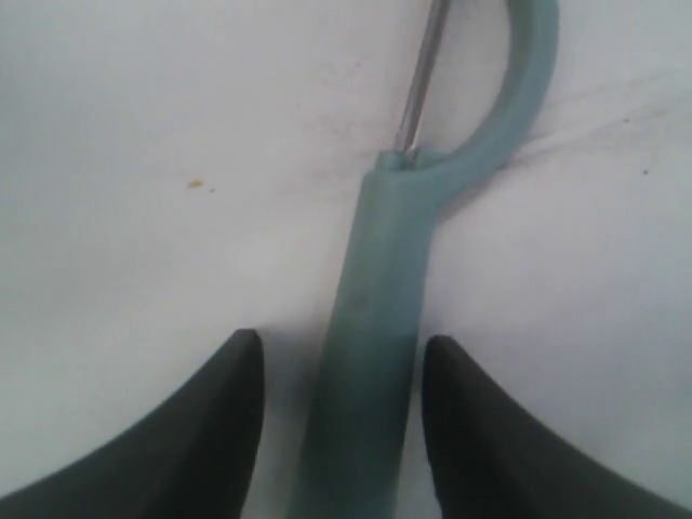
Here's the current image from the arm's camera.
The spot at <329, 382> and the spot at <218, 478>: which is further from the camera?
The spot at <329, 382>.
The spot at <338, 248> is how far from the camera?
The camera is 5.0 inches from the spot at <338, 248>.
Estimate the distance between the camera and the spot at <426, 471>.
The camera is 5.2 inches from the spot at <426, 471>.
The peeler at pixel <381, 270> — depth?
Roughly 4.7 inches.
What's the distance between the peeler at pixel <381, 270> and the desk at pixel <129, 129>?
Somewhere around 2.5 inches.
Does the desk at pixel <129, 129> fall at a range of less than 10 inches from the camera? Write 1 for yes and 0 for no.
1
